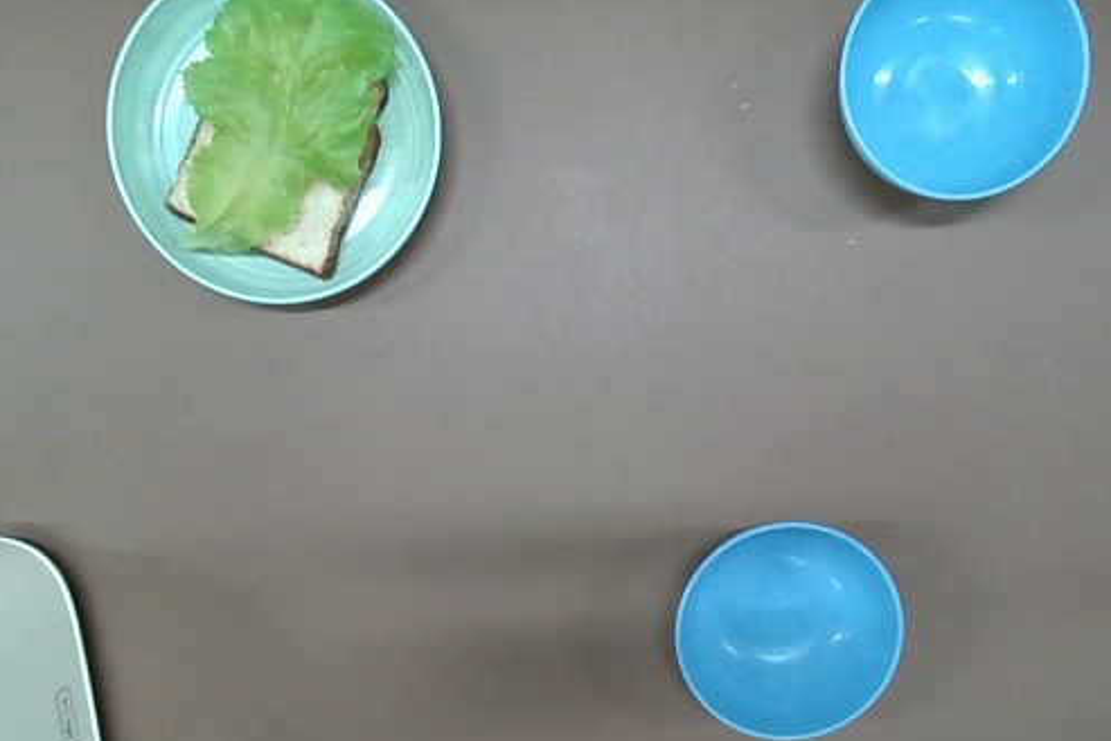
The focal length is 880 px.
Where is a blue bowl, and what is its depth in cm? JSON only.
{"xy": [967, 43], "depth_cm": 50.1}
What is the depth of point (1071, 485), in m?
0.547
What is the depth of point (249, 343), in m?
0.550
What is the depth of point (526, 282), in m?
0.540
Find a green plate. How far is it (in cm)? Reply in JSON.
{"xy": [152, 122], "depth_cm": 52.4}
